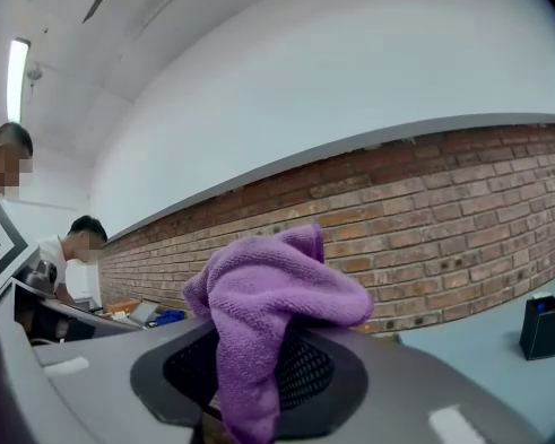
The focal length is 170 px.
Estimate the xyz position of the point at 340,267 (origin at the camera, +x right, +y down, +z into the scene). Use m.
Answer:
(0.231, 0.161, 0.593)

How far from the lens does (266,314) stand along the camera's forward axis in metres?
0.074

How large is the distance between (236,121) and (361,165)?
524 mm

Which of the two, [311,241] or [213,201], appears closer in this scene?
[311,241]

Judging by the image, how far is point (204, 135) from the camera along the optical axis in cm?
71.0

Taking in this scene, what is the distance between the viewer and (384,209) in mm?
563

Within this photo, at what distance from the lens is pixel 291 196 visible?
0.693 metres

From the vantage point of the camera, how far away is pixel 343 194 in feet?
2.036

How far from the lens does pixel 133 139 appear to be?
103.9 cm

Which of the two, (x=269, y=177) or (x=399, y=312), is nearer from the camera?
(x=399, y=312)

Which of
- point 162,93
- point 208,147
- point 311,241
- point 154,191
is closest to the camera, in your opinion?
point 311,241

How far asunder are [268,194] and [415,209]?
0.566m

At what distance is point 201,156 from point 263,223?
415mm

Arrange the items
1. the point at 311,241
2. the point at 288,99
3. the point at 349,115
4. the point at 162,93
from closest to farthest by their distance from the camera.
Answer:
the point at 311,241, the point at 349,115, the point at 288,99, the point at 162,93

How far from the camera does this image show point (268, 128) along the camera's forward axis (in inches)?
23.24

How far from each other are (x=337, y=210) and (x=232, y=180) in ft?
1.376

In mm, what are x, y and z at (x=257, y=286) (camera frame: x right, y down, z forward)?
(-10, 33, 83)

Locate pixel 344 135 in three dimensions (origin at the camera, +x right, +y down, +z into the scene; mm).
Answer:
(213, -273, 498)

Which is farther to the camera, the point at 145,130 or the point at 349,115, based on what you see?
the point at 145,130

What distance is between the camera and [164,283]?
93.9 cm

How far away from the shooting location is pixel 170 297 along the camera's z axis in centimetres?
90.5

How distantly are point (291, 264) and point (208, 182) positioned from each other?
682 mm

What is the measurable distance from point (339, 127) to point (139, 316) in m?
1.372
